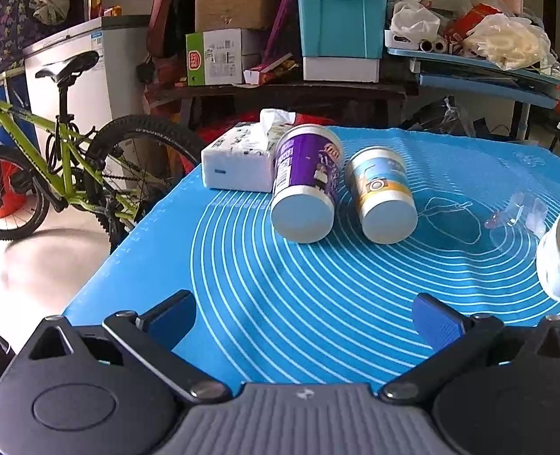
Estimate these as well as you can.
depth from camera for the tissue pack Answer: roughly 35.7 centimetres
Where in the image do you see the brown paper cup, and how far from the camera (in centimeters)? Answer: no brown paper cup in view
Report the depth value at the blue mat at 261,280. Answer: roughly 24.9 centimetres
Check if pixel 132,253 is closer to camera than pixel 290,125. Yes or no? Answer: yes
ok so pixel 53,168 and pixel 189,96, which one is further away from the camera in this shot Answer: pixel 189,96
